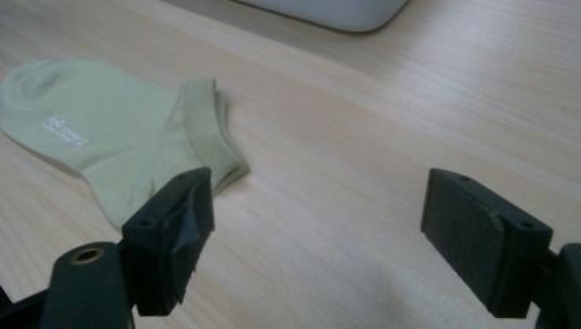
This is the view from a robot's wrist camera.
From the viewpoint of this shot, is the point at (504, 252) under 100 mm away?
yep

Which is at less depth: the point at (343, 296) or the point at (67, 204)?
the point at (343, 296)

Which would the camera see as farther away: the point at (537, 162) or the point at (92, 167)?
the point at (92, 167)

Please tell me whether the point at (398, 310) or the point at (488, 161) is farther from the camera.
the point at (488, 161)

